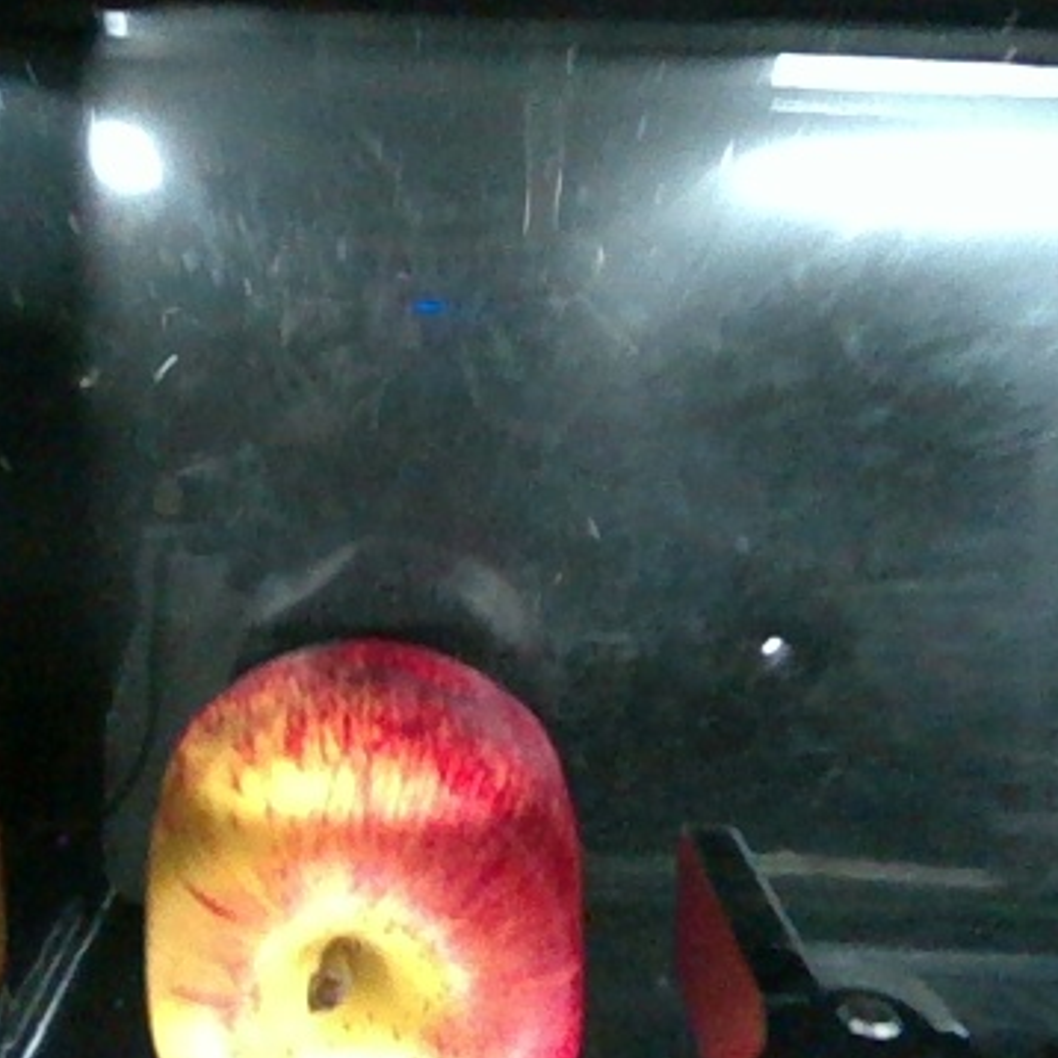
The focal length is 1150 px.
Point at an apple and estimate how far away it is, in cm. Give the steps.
Location: (364, 944)
Edge pixels: (146, 896), (580, 896)
Span in the image = 580 - 146 = 434 px
Actual span ≈ 5.9 cm
Depth = focal length · actual span / span in the image = 1150 · 5.9 / 434 = 15.6 cm
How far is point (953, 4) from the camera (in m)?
0.17
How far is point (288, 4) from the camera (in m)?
0.19
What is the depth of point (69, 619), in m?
0.21
